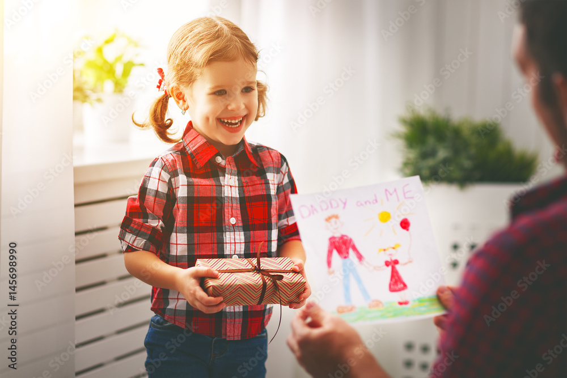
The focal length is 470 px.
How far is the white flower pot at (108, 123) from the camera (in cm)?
145.8
